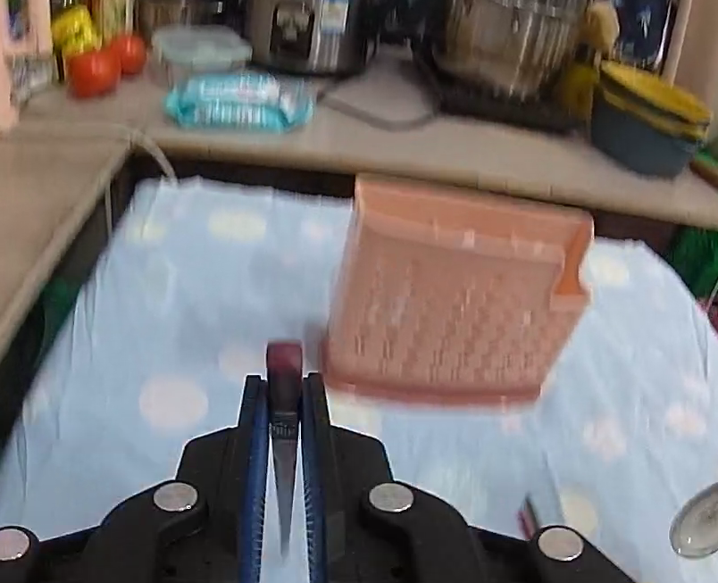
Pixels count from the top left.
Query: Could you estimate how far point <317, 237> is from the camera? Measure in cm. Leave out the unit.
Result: 56.3
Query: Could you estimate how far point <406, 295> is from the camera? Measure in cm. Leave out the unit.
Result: 35.7
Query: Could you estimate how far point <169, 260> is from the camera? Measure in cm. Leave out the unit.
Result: 48.1
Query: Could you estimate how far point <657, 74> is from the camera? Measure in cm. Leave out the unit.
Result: 111.0
